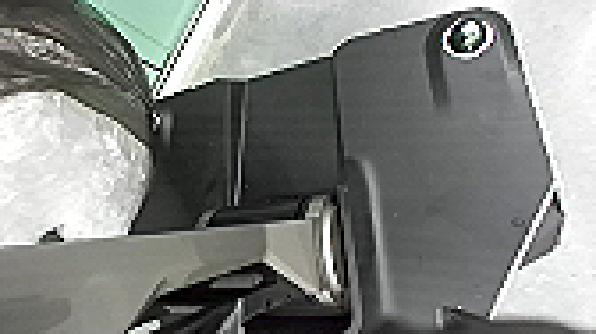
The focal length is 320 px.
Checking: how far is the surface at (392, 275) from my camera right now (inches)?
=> The camera is 15.7 in from the surface at (392, 275).
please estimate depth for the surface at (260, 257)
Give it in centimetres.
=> 25.4 cm from the camera.
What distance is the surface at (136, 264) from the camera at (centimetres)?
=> Somewhere near 16.1 cm.
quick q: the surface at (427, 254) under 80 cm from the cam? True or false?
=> true
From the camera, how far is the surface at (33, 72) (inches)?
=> I'd say 10.3 in.
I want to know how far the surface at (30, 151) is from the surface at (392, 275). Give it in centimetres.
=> About 38.9 cm.
